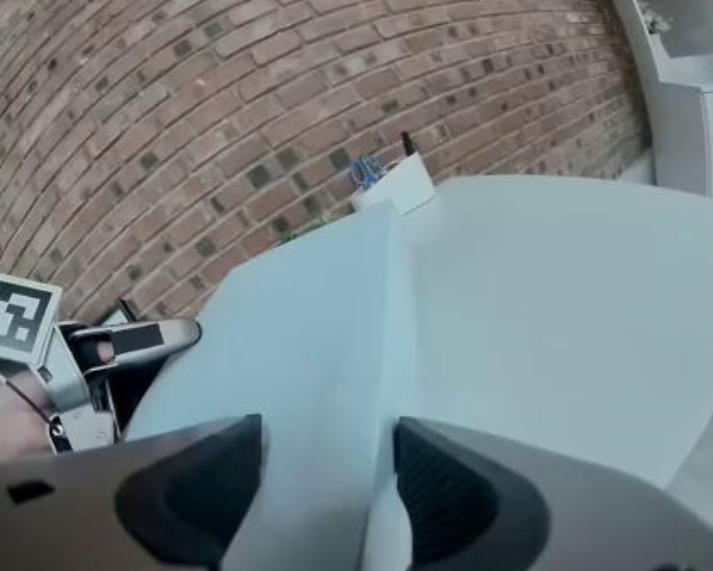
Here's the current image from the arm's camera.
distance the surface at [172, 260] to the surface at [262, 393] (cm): 57.2
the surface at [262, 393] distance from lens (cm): 11.4
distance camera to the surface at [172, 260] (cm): 51.9
